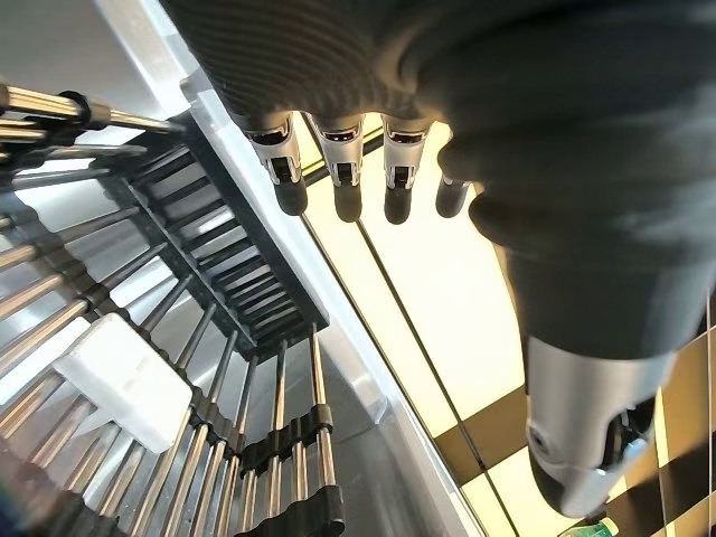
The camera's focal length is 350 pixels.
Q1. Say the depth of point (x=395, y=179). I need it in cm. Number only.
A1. 16.5

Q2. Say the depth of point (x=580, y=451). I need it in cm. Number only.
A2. 7.7

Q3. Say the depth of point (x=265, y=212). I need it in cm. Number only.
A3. 32.8

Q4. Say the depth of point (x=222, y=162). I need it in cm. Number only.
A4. 29.0

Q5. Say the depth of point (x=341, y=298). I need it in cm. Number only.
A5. 45.4

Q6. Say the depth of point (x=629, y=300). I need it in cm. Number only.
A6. 5.6

